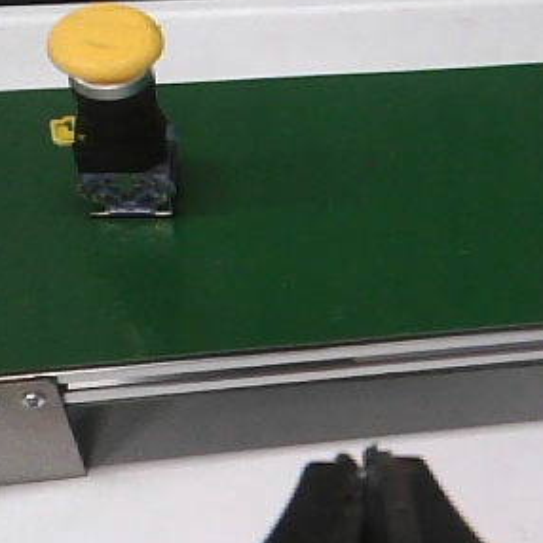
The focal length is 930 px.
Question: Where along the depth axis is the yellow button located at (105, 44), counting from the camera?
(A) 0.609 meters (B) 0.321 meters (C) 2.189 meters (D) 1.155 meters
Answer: B

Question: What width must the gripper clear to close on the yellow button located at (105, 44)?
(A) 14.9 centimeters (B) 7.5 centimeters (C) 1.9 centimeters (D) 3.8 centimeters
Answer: D

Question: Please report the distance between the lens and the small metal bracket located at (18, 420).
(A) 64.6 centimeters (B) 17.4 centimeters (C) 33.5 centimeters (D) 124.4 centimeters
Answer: C

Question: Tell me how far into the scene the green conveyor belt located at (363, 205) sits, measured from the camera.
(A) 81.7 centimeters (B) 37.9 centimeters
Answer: B

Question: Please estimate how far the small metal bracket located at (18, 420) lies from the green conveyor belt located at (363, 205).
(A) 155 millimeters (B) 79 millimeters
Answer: A

